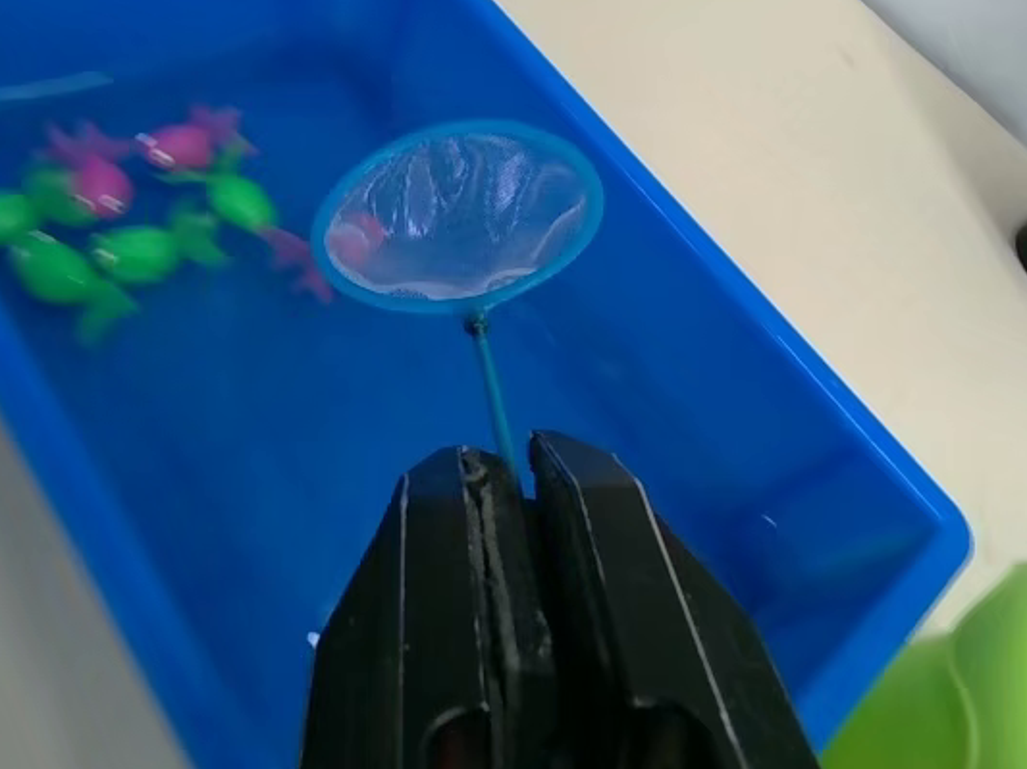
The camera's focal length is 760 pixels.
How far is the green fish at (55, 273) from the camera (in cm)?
21.6
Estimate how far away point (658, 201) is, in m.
0.233
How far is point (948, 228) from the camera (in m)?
0.443
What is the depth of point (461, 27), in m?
0.260
